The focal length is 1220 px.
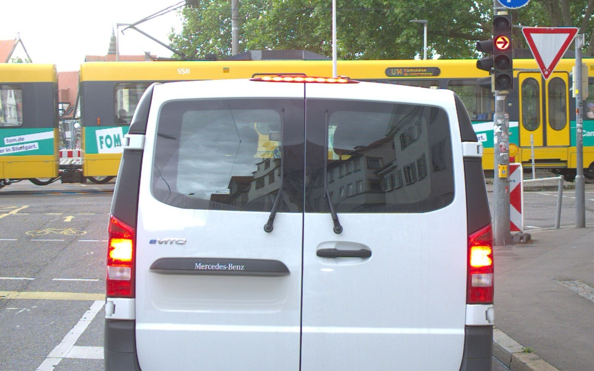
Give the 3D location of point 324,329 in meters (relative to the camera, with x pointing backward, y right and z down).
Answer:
(-5.48, 0.12, 0.64)

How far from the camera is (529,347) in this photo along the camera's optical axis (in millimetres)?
9067

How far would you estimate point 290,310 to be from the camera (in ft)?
17.8

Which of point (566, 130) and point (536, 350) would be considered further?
point (566, 130)

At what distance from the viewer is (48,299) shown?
38.7 feet

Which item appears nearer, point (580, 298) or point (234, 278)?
point (234, 278)

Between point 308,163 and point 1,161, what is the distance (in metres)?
27.1

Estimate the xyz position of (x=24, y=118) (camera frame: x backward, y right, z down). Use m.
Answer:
(-31.54, -7.09, -1.74)

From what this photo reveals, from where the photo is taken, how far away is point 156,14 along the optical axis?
3349cm

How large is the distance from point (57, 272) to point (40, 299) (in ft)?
7.62

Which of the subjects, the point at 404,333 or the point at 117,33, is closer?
the point at 404,333

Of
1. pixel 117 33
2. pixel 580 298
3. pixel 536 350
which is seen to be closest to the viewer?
pixel 536 350

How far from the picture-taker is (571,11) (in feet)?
158

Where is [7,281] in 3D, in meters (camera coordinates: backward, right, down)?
(-13.15, -3.14, 1.03)

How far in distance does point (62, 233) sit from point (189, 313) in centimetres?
1434

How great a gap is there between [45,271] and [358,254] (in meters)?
9.38

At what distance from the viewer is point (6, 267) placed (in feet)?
47.5

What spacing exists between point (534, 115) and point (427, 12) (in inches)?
294

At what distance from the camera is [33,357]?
8.90 meters

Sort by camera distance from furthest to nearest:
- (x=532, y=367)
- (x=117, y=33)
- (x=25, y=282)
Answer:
(x=117, y=33)
(x=25, y=282)
(x=532, y=367)

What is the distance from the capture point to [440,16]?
4305 cm

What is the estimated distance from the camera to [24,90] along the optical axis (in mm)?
31536

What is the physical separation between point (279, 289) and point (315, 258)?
211mm
